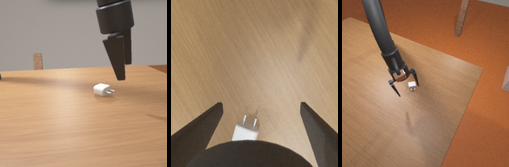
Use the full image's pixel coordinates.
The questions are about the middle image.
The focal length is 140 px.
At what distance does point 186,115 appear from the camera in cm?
29.0

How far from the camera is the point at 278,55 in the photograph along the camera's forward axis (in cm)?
22.9

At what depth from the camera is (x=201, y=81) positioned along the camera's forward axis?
0.894 ft

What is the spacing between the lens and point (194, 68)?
0.900ft

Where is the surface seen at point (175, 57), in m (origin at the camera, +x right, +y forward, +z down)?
(-0.151, 0.283, -0.051)

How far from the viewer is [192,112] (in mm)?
285

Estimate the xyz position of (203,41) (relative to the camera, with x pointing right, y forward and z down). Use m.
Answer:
(-0.092, 0.263, -0.077)

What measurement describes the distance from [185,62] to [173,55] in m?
0.027

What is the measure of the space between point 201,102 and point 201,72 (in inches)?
2.28

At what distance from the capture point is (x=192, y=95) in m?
0.281

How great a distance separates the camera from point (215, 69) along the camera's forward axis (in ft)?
0.862

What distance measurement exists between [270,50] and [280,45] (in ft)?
0.067

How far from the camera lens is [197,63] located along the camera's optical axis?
0.272m

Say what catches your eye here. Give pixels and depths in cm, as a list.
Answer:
- charger [245,130]: 23.1 cm
